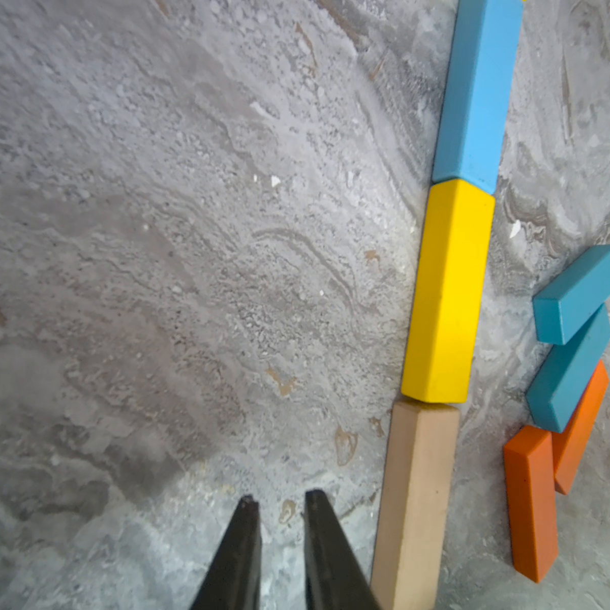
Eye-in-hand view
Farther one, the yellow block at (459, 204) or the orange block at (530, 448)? Between the yellow block at (459, 204) and the orange block at (530, 448), the one lying at greater depth is the orange block.
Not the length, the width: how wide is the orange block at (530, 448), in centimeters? Edge to edge, the orange block at (530, 448) spans 3.0 centimeters.
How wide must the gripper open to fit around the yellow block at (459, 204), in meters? A gripper closing on the yellow block at (459, 204) needs an opening of about 0.030 meters.
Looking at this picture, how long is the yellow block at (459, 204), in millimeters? The real-world length of the yellow block at (459, 204) comes to approximately 88 millimeters.
